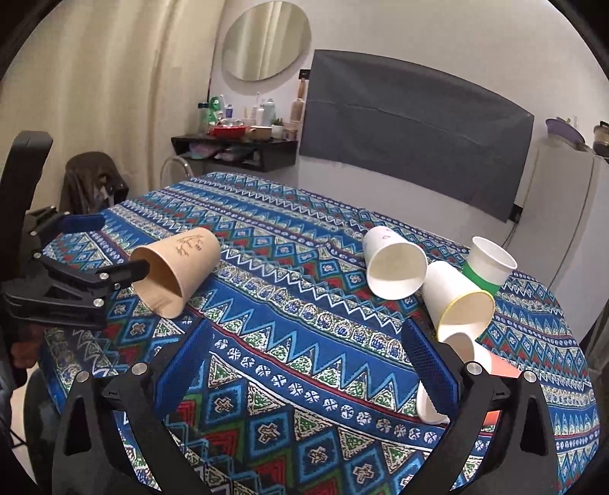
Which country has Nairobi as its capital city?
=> Kenya
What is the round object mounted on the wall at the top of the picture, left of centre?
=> A mirror
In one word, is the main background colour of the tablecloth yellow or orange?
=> Blue
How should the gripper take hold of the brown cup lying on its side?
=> Close the jaws gently around its sides so that the cup is not crushed.
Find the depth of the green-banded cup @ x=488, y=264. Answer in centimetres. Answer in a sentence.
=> In camera coordinates, the green-banded cup @ x=488, y=264 has a depth of 21.3 centimetres.
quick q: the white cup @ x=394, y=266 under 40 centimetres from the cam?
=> yes
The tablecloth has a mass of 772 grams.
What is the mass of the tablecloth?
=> 772 grams
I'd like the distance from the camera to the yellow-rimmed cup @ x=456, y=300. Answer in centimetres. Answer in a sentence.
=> The yellow-rimmed cup @ x=456, y=300 is at a depth of 17.7 centimetres.
